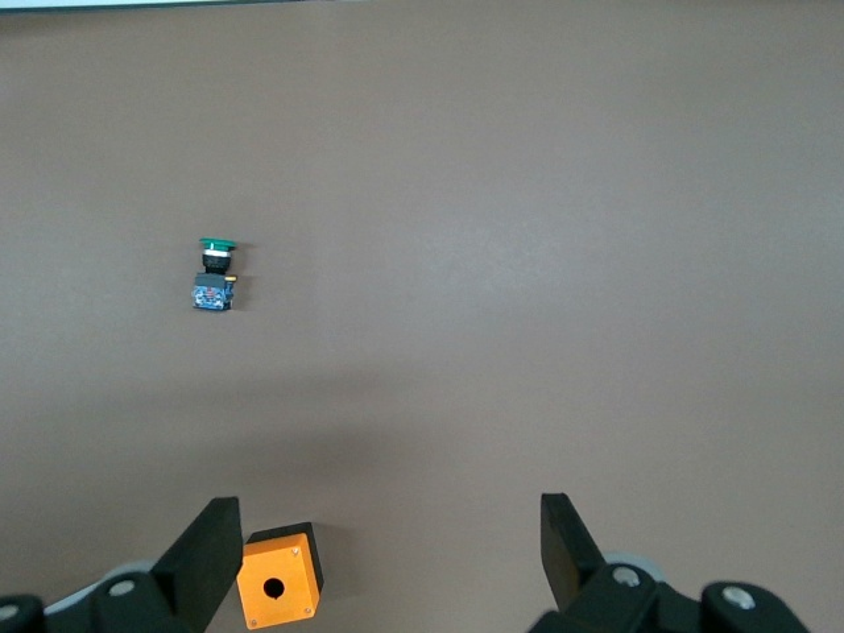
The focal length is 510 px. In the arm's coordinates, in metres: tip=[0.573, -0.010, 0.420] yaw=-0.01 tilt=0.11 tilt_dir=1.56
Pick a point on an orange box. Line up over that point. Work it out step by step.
Orange box: at (280, 579)
Going straight down, the gripper lands at: (412, 367)
Gap right in the image ≈ -0.140 m
Gap up in the image ≈ -0.213 m
Image right, in the arm's axes = (cos(yaw), sin(yaw)) = (cos(-0.01), sin(-0.01)) = (1.000, -0.010)
Image up, in the arm's axes = (-sin(yaw), cos(yaw)) = (0.010, 1.000)
Move = gap right · image right + gap up · image up = -0.140 · (1.000, -0.010) + (-0.213) · (0.010, 1.000) = (-0.142, -0.212) m
New position = tip + move = (0.573, -0.010) + (-0.142, -0.212) = (0.431, -0.222) m
Length of the move = √((-0.142)² + (-0.212)²) = 0.255 m
Already lined up (within 0.02 m)? 0.255 ≥ 0.02, so no
